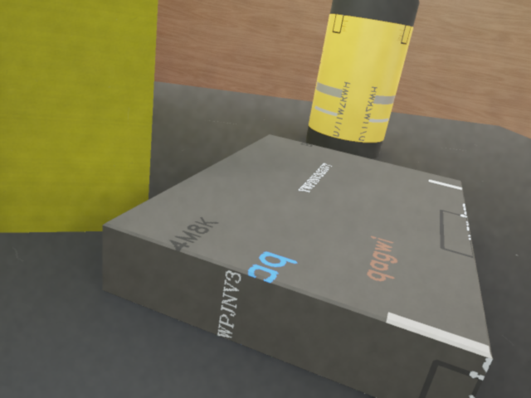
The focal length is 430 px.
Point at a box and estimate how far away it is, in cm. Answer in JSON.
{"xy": [315, 267], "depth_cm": 13.7}
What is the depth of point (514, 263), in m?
0.23
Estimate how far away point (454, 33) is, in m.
2.31
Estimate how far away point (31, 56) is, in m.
0.16
